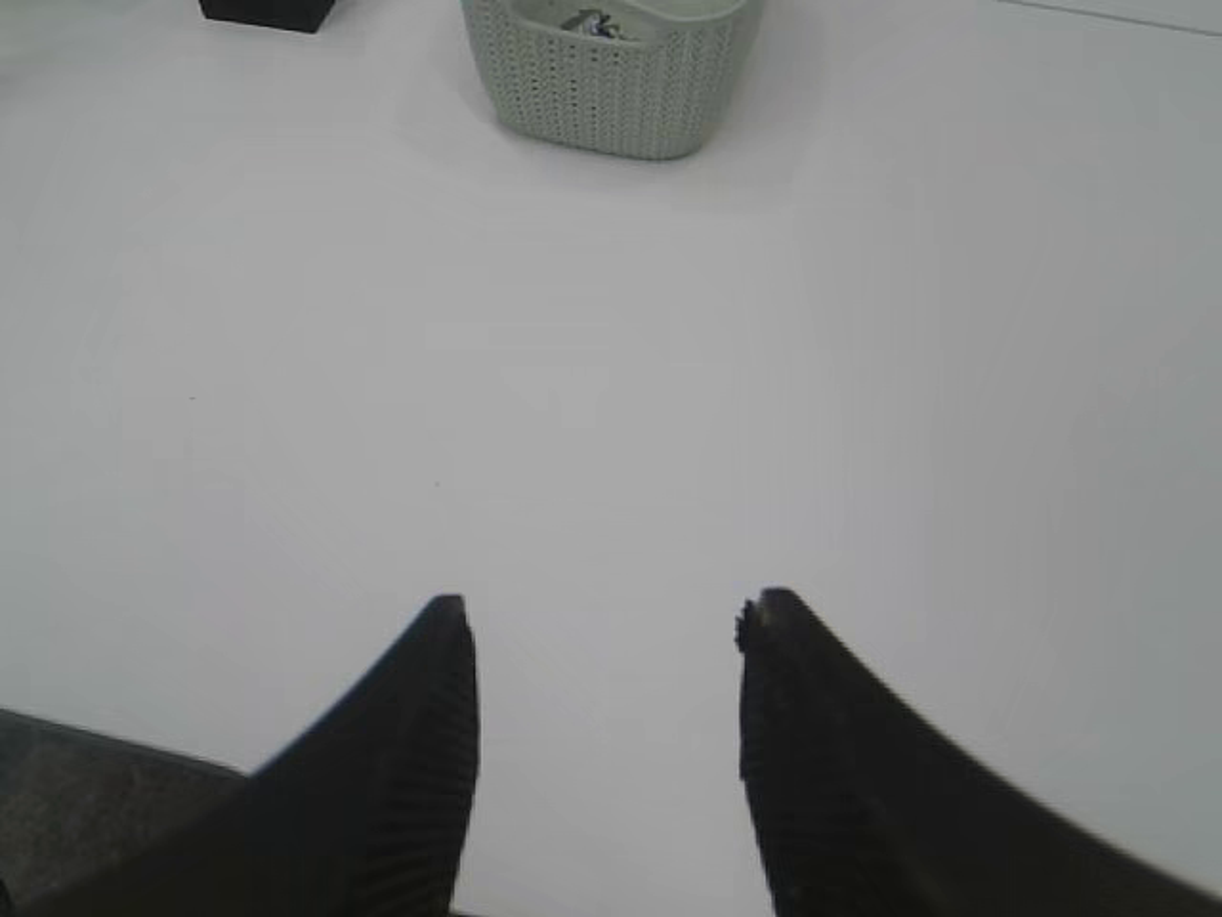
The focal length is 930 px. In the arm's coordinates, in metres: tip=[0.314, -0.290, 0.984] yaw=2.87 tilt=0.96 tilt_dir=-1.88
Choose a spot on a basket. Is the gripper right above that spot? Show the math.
Basket: at (611, 86)
Spot straight below the gripper: (563, 839)
Error right in the image ≈ 0.020 m
Error up in the image ≈ 0.339 m
Image right, in the arm's axes = (cos(yaw), sin(yaw)) = (cos(2.87), sin(2.87)) = (-0.963, 0.268)
Image up, in the arm's axes = (-sin(yaw), cos(yaw)) = (-0.268, -0.963)
Move = error right × image right + error up × image up = 0.020 × (-0.963, 0.268) + 0.339 × (-0.268, -0.963) = (-0.110, -0.321) m
Target = tip + move = (0.314, -0.290) + (-0.110, -0.321) = (0.204, -0.611) m
Length of the move = √((-0.110)² + (-0.321)²) = 0.339 m
Lined up (within 0.02 m)? 0.339 ≥ 0.02, so no
